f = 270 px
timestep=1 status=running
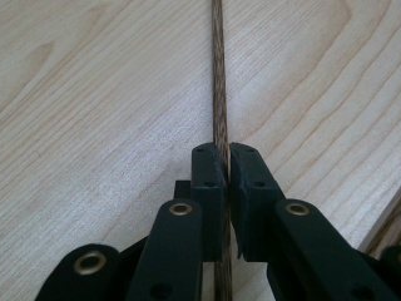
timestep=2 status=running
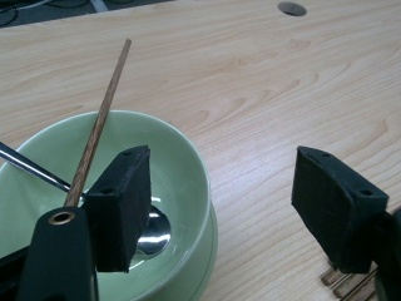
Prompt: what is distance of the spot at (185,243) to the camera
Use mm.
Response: 155 mm

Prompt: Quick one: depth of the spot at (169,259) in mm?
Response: 176 mm

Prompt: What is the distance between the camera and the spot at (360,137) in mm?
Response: 293 mm

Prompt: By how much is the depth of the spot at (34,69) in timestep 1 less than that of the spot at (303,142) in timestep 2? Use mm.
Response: 144 mm

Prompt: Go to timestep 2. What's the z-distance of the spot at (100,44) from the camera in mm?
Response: 339 mm

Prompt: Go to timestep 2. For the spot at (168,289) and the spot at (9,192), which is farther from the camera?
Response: the spot at (168,289)

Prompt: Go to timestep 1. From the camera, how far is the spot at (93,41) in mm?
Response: 142 mm

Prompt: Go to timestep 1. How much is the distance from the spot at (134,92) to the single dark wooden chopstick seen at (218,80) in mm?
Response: 41 mm

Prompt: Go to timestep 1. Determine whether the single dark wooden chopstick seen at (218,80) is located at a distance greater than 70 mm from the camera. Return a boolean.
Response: true

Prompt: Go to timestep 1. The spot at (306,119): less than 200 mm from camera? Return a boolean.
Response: true

